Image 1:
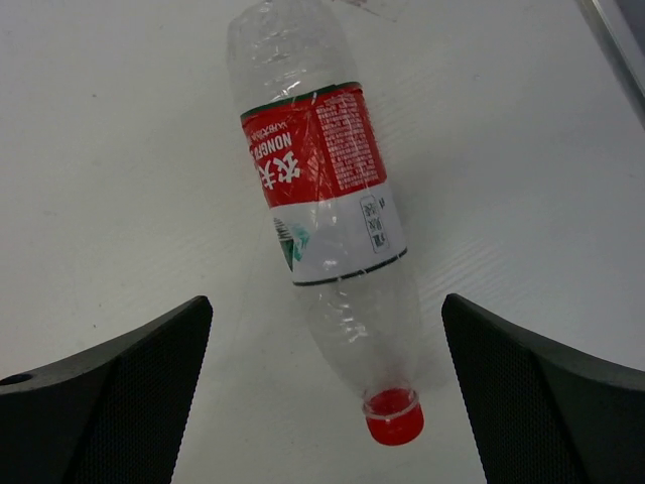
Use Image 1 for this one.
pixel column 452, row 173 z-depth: 229 millimeters
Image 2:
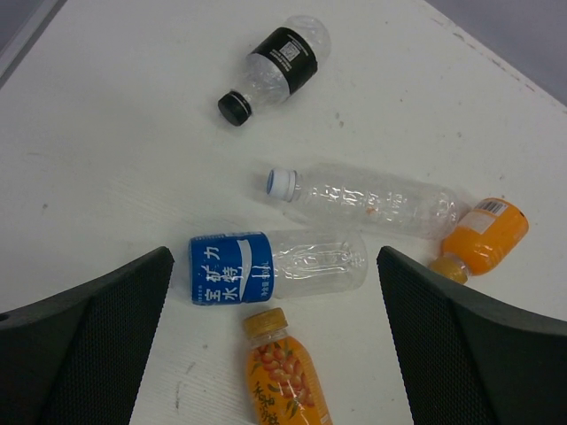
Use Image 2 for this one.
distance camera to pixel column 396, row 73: 449 millimeters
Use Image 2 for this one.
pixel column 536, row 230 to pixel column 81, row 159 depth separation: 177 millimeters
